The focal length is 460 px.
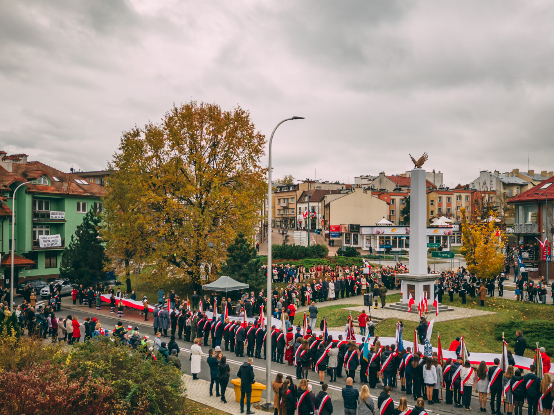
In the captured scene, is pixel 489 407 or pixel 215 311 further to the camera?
pixel 215 311

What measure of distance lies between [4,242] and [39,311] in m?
21.4

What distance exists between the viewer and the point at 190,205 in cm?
3380

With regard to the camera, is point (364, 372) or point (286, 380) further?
point (364, 372)

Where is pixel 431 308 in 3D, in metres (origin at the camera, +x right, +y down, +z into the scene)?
(9.49, 6.21, 27.15)

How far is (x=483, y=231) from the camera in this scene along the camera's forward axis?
32704mm

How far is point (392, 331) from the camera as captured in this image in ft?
76.0

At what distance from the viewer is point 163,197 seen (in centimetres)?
3239

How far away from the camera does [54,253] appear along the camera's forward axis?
165 feet

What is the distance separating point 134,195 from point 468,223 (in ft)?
83.0

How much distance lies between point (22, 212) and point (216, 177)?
25.1 m

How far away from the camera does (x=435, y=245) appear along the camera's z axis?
70.0m

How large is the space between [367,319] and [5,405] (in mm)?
17844

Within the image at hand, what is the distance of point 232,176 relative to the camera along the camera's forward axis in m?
34.8

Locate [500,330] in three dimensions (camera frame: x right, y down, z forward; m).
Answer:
(11.54, 6.32, 22.55)

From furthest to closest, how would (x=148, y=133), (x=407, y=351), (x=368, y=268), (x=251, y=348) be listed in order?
(x=368, y=268) → (x=148, y=133) → (x=251, y=348) → (x=407, y=351)

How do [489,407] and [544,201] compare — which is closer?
[489,407]

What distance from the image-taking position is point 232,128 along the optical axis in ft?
114

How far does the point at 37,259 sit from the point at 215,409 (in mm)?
41602

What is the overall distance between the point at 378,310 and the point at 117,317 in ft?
55.2

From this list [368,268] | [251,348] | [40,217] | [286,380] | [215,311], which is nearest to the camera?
[286,380]

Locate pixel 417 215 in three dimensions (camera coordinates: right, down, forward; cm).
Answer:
(848, 52, 2704)

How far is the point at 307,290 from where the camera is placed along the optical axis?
3090 cm
